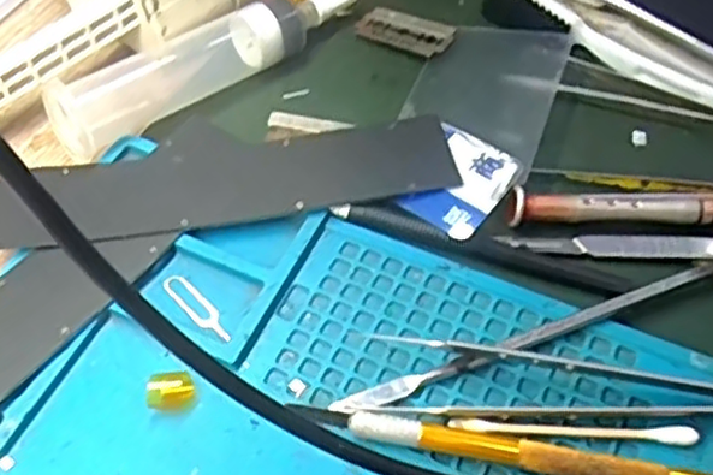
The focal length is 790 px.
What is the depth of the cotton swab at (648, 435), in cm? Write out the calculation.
Endpoints: (451, 427), (701, 435)
Actual span ~ 7.3 cm
Apparent span = sqrt((701 - 451)**2 + (435 - 427)**2) = 250 px
Distance = focal length * actual span / apparent span = 790 * 7.3 / 250 = 23.1 cm
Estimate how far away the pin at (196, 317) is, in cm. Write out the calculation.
Endpoints: (169, 276), (230, 341)
Actual span ~ 3.0 cm
Apparent span = sqrt((230 - 169)**2 + (341 - 276)**2) = 89 px
Distance = focal length * actual span / apparent span = 790 * 3.0 / 89 = 26.6 cm
